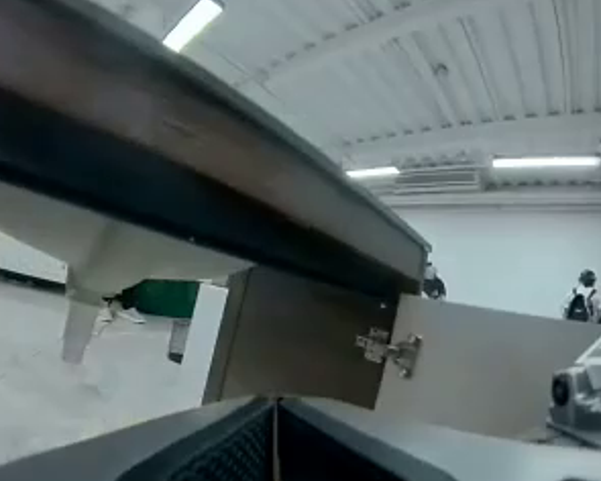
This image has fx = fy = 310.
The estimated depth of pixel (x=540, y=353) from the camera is 1 ft.
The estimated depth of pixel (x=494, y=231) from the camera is 13 ft.
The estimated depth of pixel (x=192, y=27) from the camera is 7 ft.
